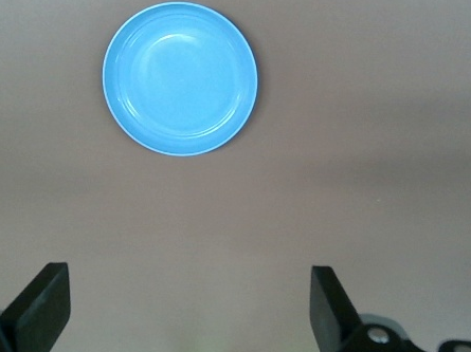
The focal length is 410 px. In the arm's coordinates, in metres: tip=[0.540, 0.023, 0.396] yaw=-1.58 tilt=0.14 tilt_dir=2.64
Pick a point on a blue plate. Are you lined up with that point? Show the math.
Blue plate: at (179, 67)
Spot straight below the gripper: (228, 100)
Gap right in the picture ≈ -0.064 m
Gap up in the picture ≈ 0.043 m
Picture right, in the arm's axes = (cos(yaw), sin(yaw)) = (cos(-1.58), sin(-1.58)) = (-0.009, -1.000)
Picture up, in the arm's axes = (-sin(yaw), cos(yaw)) = (1.000, -0.009)
Move = gap right · picture right + gap up · picture up = -0.064 · (-0.009, -1.000) + 0.043 · (1.000, -0.009) = (0.044, 0.064) m
New position = tip + move = (0.540, 0.023) + (0.044, 0.064) = (0.584, 0.087) m
Length of the move = √(0.044² + 0.064²) = 0.078 m
Lined up (within 0.02 m)? 0.078 ≥ 0.02, so no
